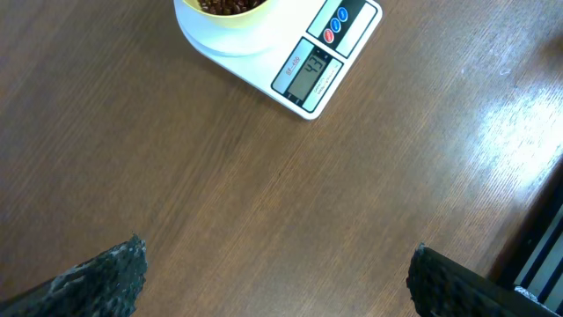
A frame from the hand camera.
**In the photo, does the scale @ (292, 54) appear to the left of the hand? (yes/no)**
no

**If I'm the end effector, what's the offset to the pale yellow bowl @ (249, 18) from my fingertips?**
left 3.2 centimeters / up 7.2 centimeters / forward 23.9 centimeters

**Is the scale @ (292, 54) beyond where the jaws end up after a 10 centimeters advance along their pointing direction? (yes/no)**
yes

